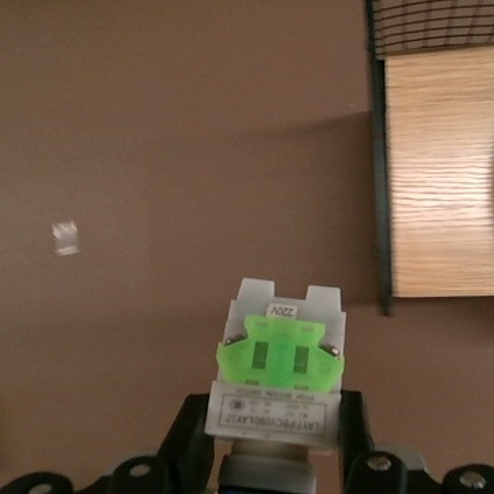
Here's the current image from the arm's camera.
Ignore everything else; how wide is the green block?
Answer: Approx. 0.7 inches.
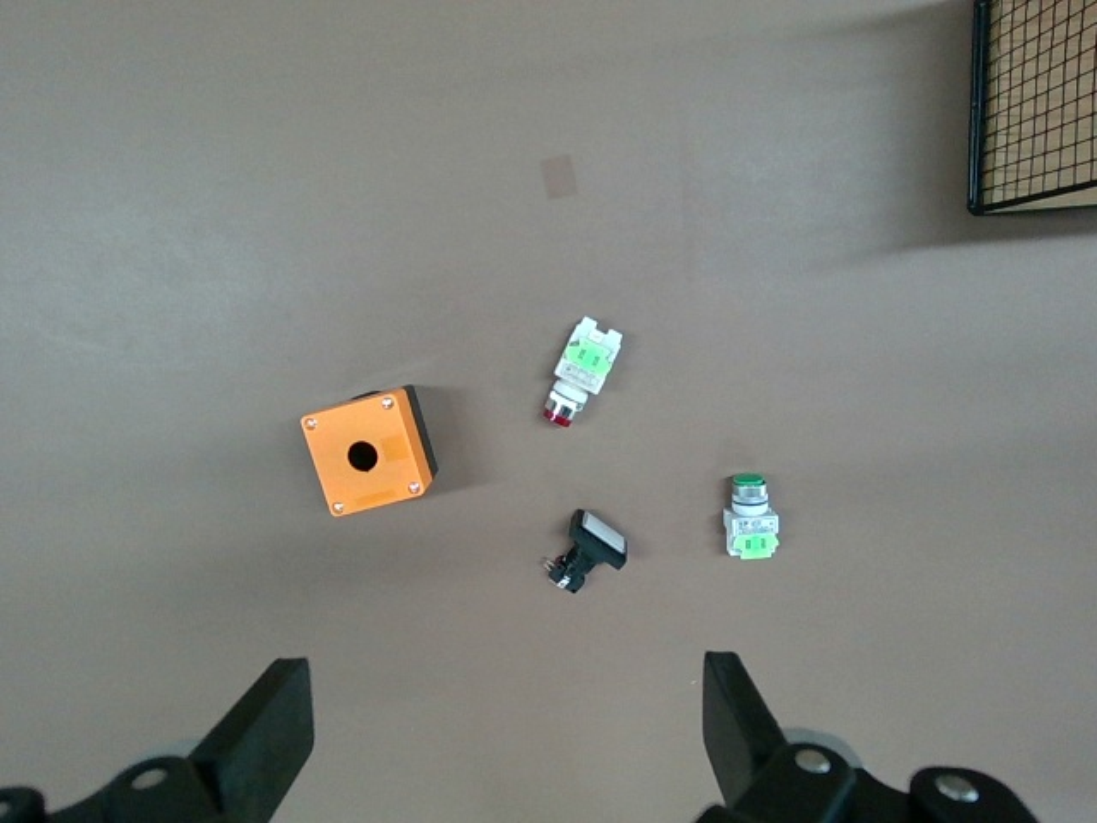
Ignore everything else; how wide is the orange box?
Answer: Approx. 3.2 inches.
